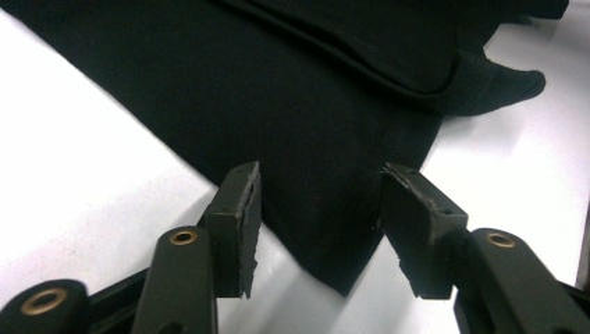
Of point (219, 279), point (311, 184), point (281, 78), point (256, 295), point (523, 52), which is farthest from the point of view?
point (523, 52)

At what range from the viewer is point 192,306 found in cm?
4.6

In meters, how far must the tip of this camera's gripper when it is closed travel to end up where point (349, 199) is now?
0.013

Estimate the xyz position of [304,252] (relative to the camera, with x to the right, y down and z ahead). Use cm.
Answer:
(0.3, 2.9, 10.4)

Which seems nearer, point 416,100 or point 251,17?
point 416,100

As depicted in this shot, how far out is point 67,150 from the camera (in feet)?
0.356

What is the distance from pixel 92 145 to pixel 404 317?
126mm

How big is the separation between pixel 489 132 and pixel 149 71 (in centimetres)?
16.6

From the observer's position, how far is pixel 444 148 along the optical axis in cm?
14.3

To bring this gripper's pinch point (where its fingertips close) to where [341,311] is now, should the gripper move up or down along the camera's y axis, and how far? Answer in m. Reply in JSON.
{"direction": "down", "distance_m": 0.039}

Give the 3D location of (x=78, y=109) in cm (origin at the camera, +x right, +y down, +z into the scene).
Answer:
(-8.5, -2.3, 11.8)

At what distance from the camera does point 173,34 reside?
0.145m

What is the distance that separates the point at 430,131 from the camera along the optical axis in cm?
13.6

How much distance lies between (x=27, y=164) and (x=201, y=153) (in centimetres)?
5.8

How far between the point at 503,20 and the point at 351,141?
0.551 feet

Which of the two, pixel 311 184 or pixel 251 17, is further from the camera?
pixel 251 17

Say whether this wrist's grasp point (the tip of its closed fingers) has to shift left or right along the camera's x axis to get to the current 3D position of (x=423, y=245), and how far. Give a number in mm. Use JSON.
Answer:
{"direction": "right", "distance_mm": 21}

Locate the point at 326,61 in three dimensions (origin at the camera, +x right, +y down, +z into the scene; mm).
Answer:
(16, -53, 152)

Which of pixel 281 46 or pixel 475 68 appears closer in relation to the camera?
pixel 475 68

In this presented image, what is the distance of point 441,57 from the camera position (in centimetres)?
16.1

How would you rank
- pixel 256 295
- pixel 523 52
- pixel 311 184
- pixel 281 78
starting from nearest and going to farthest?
pixel 256 295, pixel 311 184, pixel 281 78, pixel 523 52

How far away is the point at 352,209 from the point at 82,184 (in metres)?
0.096

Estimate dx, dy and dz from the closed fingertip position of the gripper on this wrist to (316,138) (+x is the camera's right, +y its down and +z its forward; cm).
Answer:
(0.0, -2.0, 1.6)

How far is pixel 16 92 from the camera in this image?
0.117 metres

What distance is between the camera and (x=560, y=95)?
182 millimetres

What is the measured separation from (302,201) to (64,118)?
0.096 meters

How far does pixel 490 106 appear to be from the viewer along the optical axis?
5.10 inches
